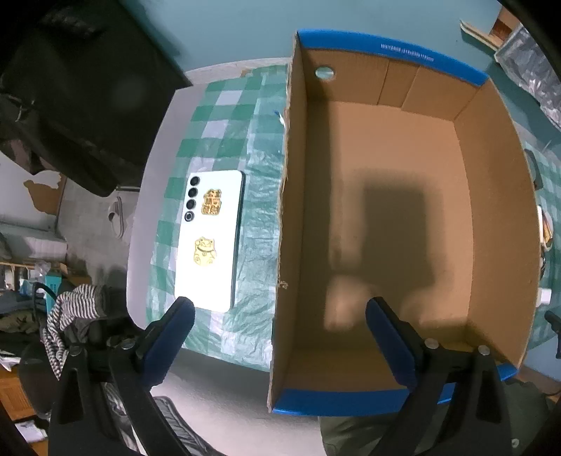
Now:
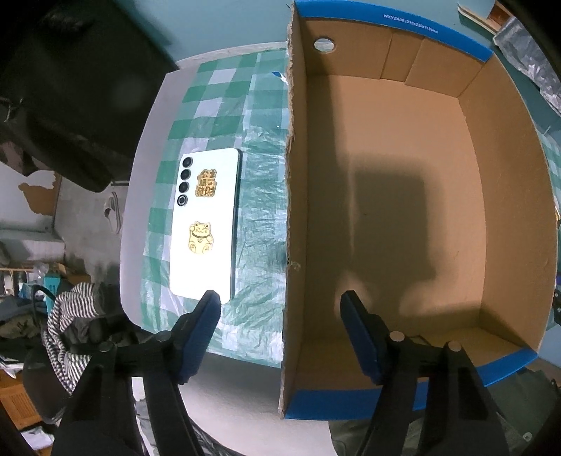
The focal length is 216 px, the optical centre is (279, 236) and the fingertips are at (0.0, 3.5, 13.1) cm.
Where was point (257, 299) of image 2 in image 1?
[254, 309]
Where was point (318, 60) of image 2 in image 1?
[319, 87]
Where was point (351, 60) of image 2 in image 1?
[349, 87]
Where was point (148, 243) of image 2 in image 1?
[155, 253]
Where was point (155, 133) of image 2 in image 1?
[164, 149]
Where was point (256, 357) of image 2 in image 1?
[251, 362]
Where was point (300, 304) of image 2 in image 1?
[290, 316]
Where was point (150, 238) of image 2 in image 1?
[157, 248]
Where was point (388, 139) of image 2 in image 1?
[382, 165]
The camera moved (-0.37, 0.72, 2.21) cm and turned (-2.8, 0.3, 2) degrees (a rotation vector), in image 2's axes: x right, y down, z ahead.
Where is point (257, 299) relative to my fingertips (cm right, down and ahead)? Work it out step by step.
In image 1: (254, 309)
Lens distortion: small
Corrected for the turn = (254, 309) rotated by (2.8, -0.3, -2) degrees = (256, 298)
Shift in x = 256 − 257 = -1 px, too small to triangulate
Depth ≈ 20.1 cm
Right of the camera ≈ -2.1 cm
Down from the camera ≈ 6.1 cm
Offset = (right, down, depth) − fingertips = (-2.1, 6.1, 20.1) − (0.0, 3.5, 13.1) = (-2.1, 2.6, 7.0) cm
Between the fingers? no
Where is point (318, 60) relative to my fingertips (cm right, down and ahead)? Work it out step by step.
In image 1: (319, 87)
Lens distortion: too large to triangulate
Depth ≈ 17.9 cm
Right of the camera ≈ 4.4 cm
Down from the camera ≈ -19.7 cm
Offset = (right, down, depth) − fingertips = (4.4, -19.7, 17.9) − (0.0, 3.5, 13.1) = (4.4, -23.2, 4.8) cm
Between the fingers? no
